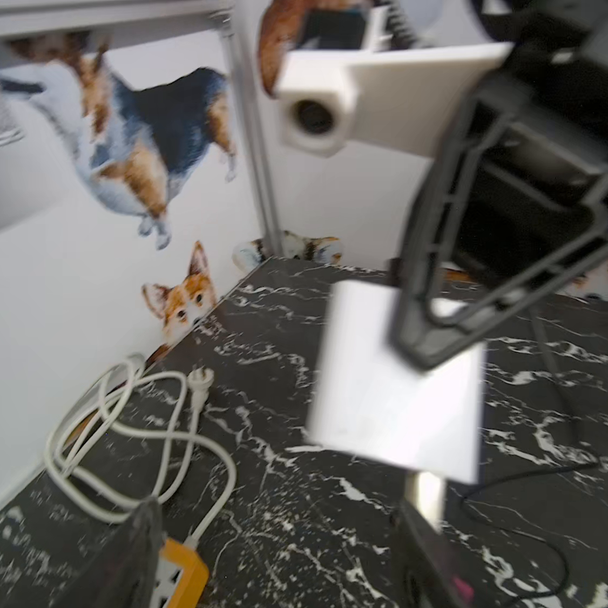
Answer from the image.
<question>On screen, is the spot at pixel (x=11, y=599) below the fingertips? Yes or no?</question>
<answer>yes</answer>
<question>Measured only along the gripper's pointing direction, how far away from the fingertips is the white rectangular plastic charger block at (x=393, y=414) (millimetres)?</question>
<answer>17mm</answer>
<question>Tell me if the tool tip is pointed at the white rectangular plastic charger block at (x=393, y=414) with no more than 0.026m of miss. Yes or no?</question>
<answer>no</answer>
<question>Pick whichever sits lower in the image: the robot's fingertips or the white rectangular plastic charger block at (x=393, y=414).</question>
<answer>the robot's fingertips</answer>
